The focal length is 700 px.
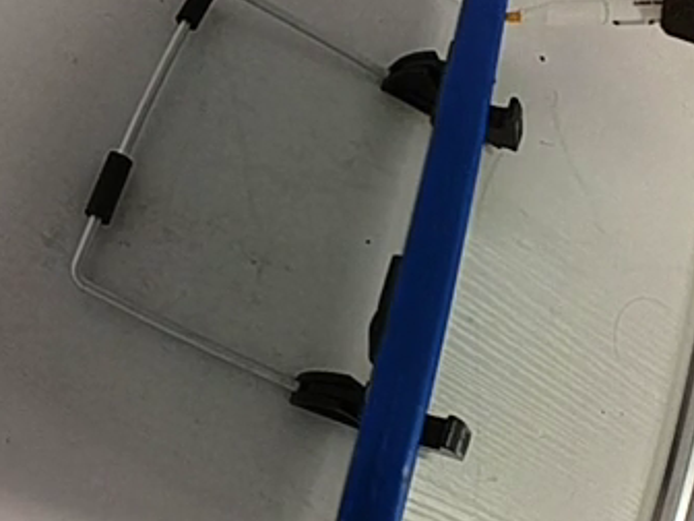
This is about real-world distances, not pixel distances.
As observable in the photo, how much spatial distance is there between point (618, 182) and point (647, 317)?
0.262 feet

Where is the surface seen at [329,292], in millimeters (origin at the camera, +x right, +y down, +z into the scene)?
(-7, 13, 293)

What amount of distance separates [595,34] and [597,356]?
0.692 ft

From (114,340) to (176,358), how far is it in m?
0.024

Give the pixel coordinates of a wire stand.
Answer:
(108, 189)

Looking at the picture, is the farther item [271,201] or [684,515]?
[684,515]

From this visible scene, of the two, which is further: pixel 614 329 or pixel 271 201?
pixel 614 329

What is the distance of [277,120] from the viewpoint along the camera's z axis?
30.4 cm

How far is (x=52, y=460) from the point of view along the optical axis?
0.229 metres

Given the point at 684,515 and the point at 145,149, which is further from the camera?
the point at 684,515

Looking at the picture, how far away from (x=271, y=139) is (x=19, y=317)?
13.0cm

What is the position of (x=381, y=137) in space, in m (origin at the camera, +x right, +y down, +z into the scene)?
(0.016, -0.057, 0.325)

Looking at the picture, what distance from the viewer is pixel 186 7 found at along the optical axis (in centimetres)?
29.4

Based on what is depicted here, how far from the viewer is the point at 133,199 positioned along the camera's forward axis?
26.7 centimetres

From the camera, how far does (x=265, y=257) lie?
0.285m

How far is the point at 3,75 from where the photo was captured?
0.839ft

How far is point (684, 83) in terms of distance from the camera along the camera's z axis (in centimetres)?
45.1

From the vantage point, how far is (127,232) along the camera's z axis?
0.863 ft
